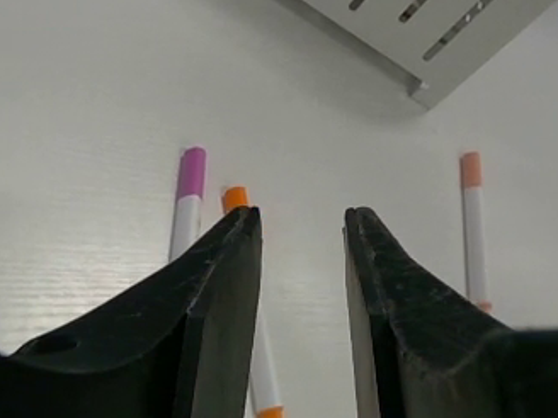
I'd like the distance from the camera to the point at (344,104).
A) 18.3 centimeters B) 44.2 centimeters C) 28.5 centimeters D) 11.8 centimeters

B)

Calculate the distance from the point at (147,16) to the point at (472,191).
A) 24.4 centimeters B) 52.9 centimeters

A)

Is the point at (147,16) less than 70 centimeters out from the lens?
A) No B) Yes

B)

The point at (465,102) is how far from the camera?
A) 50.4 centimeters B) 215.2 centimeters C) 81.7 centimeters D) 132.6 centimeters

A)

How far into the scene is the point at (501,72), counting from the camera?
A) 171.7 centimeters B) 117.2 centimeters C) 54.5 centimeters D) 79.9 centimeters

C)

